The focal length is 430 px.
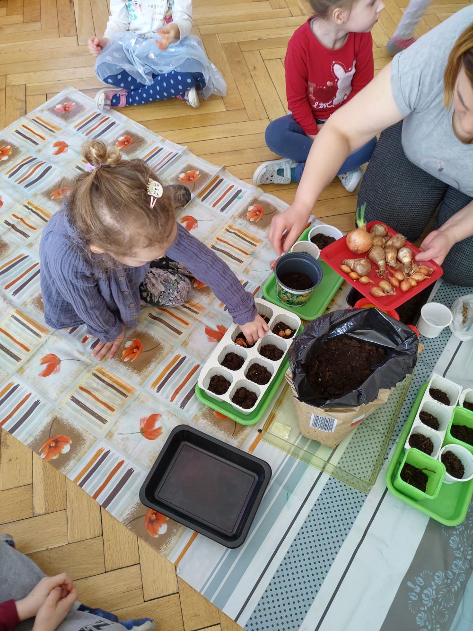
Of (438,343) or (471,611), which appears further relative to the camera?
(438,343)

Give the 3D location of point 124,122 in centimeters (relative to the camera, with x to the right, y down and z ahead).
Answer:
(-44, -76, 168)

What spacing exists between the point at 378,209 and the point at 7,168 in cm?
131

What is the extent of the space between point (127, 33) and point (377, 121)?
1.20 meters

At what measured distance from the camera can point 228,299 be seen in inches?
42.4

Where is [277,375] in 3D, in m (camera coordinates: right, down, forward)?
(0.11, 0.16, 1.16)

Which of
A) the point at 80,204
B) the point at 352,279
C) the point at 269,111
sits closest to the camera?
the point at 80,204

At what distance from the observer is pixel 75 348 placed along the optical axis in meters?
1.23

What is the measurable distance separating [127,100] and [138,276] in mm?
1013

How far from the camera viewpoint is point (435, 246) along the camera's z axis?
1.12 metres

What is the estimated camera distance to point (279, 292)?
122 centimetres

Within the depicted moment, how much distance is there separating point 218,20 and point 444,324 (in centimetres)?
176

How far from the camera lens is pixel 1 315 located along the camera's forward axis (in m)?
1.27

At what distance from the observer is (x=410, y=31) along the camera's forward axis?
189 cm

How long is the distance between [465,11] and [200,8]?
5.05ft

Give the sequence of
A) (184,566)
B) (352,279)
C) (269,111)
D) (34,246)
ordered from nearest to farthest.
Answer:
(184,566) → (352,279) → (34,246) → (269,111)

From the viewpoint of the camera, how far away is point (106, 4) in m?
2.01

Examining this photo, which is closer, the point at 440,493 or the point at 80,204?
the point at 80,204

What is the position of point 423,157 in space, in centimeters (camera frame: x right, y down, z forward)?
(50, -42, 114)

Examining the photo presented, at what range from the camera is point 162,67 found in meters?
1.66

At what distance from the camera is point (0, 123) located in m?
1.67

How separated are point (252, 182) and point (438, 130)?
0.70 meters

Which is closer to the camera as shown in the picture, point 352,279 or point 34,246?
point 352,279
